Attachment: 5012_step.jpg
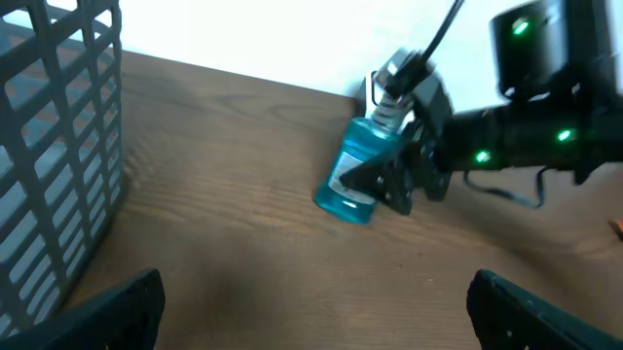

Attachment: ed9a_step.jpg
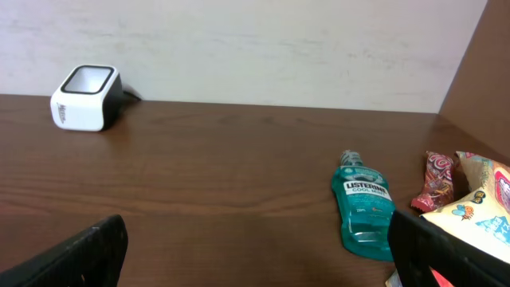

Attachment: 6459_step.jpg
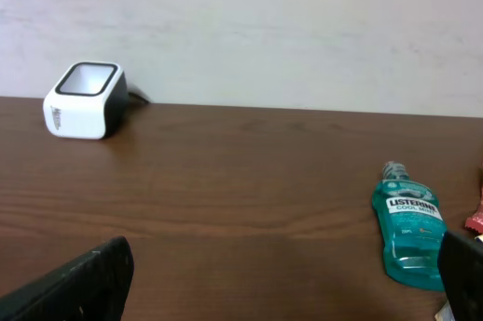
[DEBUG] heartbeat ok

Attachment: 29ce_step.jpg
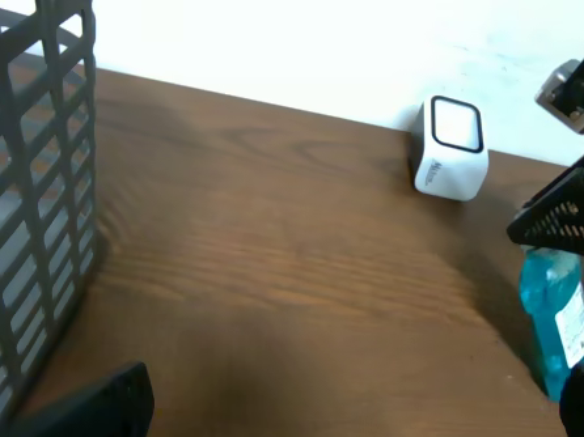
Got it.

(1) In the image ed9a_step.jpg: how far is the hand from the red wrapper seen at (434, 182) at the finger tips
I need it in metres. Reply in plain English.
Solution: The red wrapper seen at (434, 182) is located 0.400 meters from the end effector's fingertips.
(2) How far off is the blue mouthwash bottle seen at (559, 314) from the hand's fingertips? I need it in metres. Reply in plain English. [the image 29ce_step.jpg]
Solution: The blue mouthwash bottle seen at (559, 314) lies roughly 0.295 meters from the fingertips.
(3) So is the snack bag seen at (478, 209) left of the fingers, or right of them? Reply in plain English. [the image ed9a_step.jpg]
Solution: Aligning the TCP with the snack bag seen at (478, 209) requires a shift to the right.
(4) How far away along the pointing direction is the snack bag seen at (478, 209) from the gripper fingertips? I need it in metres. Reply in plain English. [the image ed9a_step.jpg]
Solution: Moving straight along its axis, the tool tip reaches the level of the snack bag seen at (478, 209) after 0.147 meters.
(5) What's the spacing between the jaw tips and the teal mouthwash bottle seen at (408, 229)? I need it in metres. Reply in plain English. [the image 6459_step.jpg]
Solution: Measured from the fingertips, the teal mouthwash bottle seen at (408, 229) is 0.248 meters away.
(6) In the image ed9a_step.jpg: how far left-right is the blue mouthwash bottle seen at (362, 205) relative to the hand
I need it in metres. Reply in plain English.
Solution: Taken left-right from the claw, the blue mouthwash bottle seen at (362, 205) is located 0.130 meters to the right.
